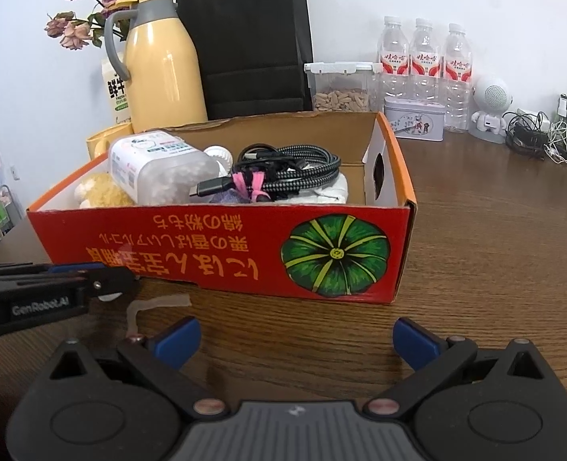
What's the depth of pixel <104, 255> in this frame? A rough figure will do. 21 centimetres
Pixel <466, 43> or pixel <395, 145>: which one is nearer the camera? pixel <395, 145>
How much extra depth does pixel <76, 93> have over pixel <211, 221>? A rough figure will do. 58 centimetres
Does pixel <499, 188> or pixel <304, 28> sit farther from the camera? pixel <304, 28>
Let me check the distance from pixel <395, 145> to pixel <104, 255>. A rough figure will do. 24 centimetres
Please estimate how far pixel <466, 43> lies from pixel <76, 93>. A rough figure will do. 109 centimetres
